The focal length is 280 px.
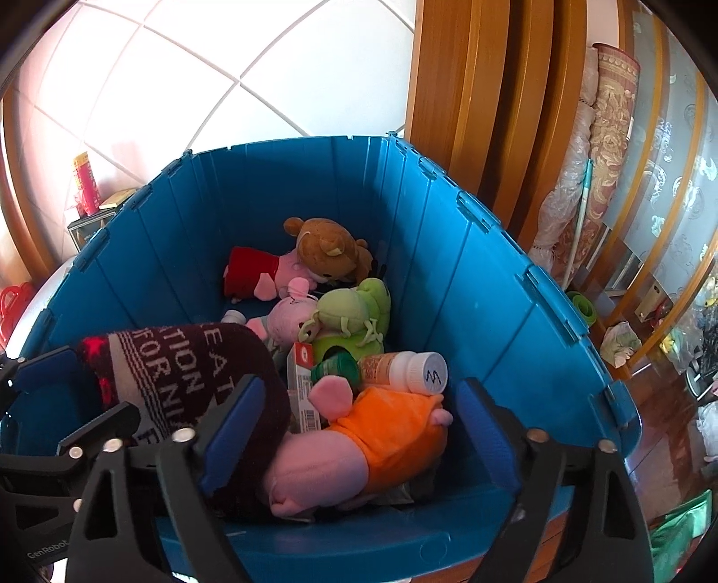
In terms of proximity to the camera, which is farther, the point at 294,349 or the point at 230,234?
the point at 230,234

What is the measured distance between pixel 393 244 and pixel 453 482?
1.151 ft

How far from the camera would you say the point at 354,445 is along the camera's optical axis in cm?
19.7

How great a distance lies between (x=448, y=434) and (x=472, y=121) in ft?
2.13

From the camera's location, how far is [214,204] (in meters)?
0.48

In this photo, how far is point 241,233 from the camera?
0.54 metres

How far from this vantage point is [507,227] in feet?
2.46

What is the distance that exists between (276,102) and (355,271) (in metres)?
0.51

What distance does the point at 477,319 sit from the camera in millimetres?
224

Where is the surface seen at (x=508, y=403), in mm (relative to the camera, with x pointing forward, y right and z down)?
(179, 116, 77)

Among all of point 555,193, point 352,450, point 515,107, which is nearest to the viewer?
point 352,450

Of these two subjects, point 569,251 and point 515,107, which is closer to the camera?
point 515,107

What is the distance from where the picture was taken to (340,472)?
17.1 cm

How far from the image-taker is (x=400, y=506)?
9.63 inches

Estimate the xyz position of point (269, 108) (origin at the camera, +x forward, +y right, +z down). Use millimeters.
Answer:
(564, -232, -511)

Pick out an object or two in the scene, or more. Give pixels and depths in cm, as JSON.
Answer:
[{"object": "orange-shirted plush pig", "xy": [359, 444], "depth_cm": 20.0}, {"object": "green bottle", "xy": [337, 366], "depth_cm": 28.6}]

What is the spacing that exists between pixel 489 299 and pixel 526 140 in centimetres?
64.1

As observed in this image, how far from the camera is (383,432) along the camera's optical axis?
8.26 inches
